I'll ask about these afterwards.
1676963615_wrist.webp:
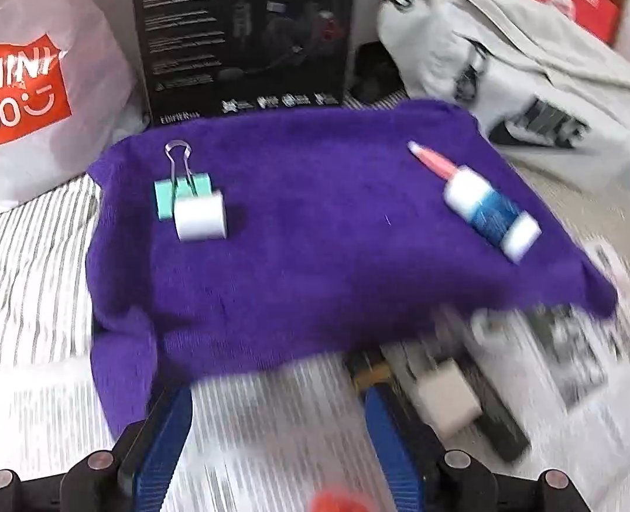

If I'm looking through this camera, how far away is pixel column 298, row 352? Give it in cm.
17.5

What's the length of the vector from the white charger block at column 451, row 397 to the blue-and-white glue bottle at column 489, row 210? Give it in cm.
14.8

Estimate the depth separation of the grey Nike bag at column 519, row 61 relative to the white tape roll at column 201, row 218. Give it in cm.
6.9

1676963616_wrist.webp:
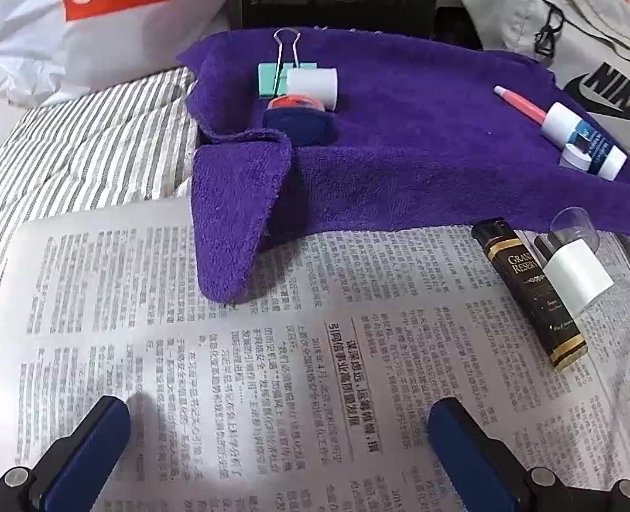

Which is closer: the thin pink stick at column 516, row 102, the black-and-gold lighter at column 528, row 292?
black-and-gold lighter

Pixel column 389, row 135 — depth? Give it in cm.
21.0

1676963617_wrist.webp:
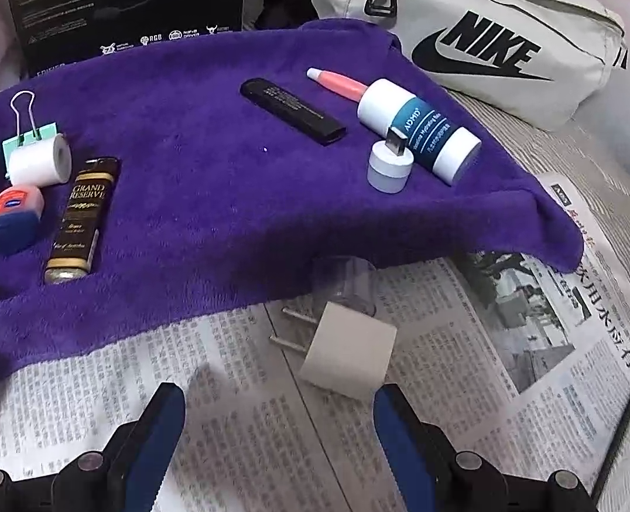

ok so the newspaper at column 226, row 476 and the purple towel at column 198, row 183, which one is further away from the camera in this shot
purple towel

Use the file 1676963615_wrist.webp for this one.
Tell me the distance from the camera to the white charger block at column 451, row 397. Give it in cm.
15.8

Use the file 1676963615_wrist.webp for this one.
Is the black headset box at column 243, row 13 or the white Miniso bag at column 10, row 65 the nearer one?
white Miniso bag

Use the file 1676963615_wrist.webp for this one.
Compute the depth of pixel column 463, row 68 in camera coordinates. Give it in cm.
29.9

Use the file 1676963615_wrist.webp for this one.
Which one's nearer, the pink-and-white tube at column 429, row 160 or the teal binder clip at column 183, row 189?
teal binder clip

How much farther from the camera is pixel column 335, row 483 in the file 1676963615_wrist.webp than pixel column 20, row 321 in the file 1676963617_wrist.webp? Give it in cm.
5.3

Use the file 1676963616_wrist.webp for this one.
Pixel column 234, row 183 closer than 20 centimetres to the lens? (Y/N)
Y

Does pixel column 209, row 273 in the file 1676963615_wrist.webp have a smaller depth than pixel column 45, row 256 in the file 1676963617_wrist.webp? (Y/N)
N

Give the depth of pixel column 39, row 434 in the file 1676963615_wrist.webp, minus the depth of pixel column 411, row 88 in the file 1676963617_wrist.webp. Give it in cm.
-11.2

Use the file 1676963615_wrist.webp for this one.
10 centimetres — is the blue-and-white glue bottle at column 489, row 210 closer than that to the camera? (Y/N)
N

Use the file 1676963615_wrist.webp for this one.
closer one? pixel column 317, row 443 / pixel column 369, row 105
pixel column 317, row 443

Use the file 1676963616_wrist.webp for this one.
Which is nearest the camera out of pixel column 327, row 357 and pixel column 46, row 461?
pixel column 46, row 461

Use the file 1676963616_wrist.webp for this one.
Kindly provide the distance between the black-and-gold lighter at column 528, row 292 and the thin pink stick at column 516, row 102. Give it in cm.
23.8

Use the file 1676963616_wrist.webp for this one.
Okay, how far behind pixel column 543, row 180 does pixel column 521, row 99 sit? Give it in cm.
12.8

